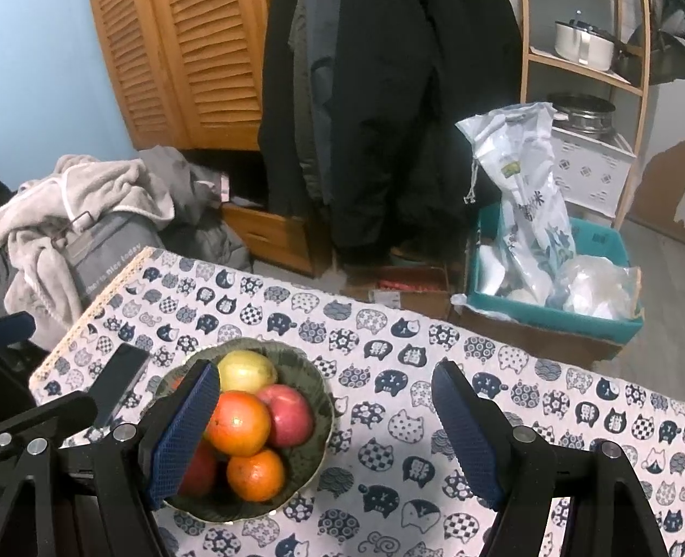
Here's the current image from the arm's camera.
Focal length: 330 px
[INFO] deeper object, the bowl near column 324, row 406 vs point column 221, row 248: Point column 221, row 248
[INFO] deeper object, point column 150, row 221 vs point column 557, row 337: Point column 150, row 221
[INFO] deeper object, point column 544, row 105 vs point column 554, row 99: Point column 554, row 99
[INFO] deeper object, point column 392, row 277 vs point column 557, row 437: Point column 392, row 277
[INFO] 3D distance between the bowl near column 324, row 406 and point column 554, row 99: 0.869 m
